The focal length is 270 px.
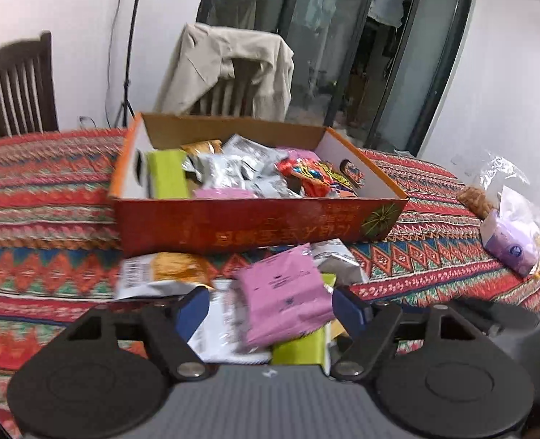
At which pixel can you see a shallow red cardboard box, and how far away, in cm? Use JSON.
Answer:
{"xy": [251, 222], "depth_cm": 24.4}

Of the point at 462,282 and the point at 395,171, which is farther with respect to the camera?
the point at 395,171

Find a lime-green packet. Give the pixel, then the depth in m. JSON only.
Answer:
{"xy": [167, 174], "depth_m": 0.294}

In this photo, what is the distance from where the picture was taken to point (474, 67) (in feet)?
5.61

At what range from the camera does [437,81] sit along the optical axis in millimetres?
2002

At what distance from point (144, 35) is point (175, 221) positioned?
158.2 centimetres

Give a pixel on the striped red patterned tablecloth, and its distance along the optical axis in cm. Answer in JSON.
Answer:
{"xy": [49, 185], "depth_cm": 27.8}

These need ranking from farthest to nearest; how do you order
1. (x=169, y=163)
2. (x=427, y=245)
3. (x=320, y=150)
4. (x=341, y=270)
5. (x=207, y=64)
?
1. (x=207, y=64)
2. (x=320, y=150)
3. (x=427, y=245)
4. (x=169, y=163)
5. (x=341, y=270)

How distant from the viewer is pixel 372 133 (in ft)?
7.54

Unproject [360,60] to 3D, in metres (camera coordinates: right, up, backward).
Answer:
(1.264, 2.247, -3.186)

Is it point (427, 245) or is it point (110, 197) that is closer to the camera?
point (110, 197)

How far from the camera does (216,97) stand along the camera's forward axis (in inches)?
42.32

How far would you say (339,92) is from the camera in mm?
1933

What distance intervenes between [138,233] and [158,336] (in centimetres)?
16.2

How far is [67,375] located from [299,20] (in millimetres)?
2260

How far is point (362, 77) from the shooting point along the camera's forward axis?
3.31 meters

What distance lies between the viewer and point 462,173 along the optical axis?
212.2cm

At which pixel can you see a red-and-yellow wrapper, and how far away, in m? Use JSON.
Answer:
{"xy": [316, 174], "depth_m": 0.390}

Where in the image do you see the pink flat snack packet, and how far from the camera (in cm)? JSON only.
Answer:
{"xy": [284, 294], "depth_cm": 18.8}

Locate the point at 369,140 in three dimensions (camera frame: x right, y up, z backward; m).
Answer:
(0.934, 0.746, -2.340)

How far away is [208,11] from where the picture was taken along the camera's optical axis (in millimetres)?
1341

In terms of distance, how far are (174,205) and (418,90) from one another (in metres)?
2.68
